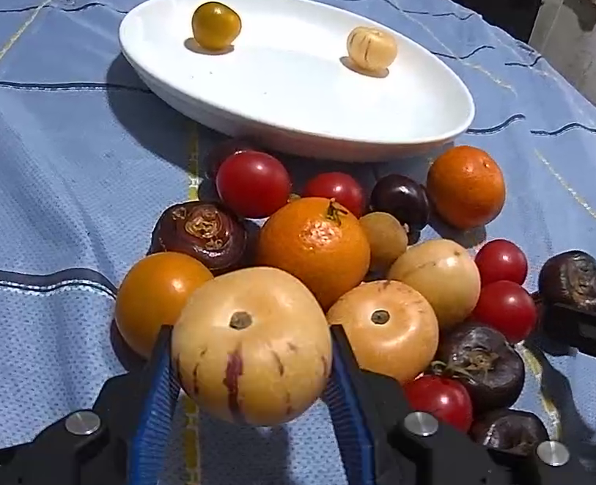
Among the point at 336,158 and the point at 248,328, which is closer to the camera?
the point at 248,328

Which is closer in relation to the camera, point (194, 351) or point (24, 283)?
point (194, 351)

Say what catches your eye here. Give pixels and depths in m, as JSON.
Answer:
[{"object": "orange fruit", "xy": [158, 291], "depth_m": 0.136}, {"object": "pale melon", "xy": [250, 346], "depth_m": 0.099}, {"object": "white plate", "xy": [440, 111], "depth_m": 0.314}]

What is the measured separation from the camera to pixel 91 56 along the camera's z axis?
29.4 cm

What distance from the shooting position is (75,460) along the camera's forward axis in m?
0.062

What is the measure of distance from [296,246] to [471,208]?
4.47 inches

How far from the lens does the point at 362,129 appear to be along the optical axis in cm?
28.9

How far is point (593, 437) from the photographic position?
6.56 inches

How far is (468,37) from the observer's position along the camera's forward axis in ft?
1.822

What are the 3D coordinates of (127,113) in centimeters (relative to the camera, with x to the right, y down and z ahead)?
(-10.3, -7.9, 25.4)

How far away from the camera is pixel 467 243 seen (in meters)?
0.246

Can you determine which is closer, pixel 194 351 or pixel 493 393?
pixel 194 351

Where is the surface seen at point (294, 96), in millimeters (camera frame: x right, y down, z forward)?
(-1, -100, 299)

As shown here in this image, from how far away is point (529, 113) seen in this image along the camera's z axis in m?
0.422

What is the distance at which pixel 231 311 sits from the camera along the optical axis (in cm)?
10.6

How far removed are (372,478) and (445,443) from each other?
0.048ft

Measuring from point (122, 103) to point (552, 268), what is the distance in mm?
265

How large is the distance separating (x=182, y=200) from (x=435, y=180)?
135 millimetres
